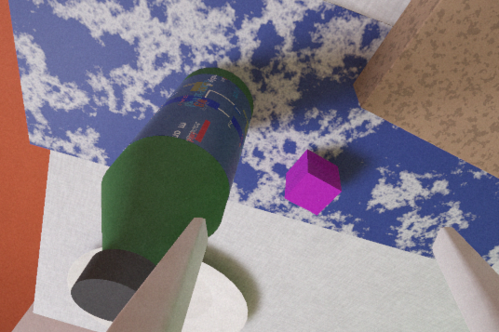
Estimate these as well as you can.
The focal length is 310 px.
The sideways correction needed to align the end effector with the box at column 483, row 46 is 10.0 centimetres to the right.
Straight-line range from the fingertips to the spot at column 254, row 276: 30.4 centimetres.
From the hand's current position, the bottle is to the left.
The bottle appears at a camera distance of 14.1 centimetres.
From the end effector fingertips to the cube at column 312, row 182 it is 13.1 centimetres.
The left/right gap between the gripper fingers and the spot at column 426, row 100 measures 7.7 centimetres to the right.
